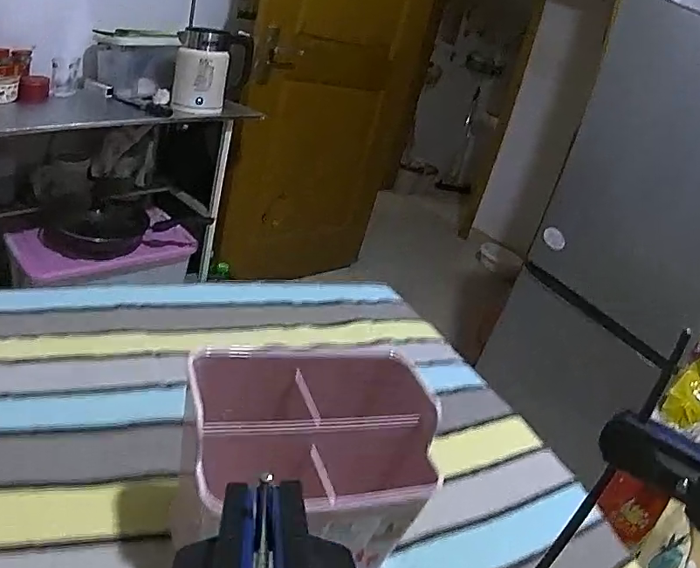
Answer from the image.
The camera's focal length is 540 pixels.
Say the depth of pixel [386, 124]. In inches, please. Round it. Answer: 84 inches.
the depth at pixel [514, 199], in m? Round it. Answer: 3.09 meters.
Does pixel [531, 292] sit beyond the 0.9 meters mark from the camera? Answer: Yes.
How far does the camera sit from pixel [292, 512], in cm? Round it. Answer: 10 centimeters.
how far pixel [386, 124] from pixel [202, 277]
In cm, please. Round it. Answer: 100 centimeters.
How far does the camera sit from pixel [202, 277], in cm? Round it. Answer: 167 centimeters.
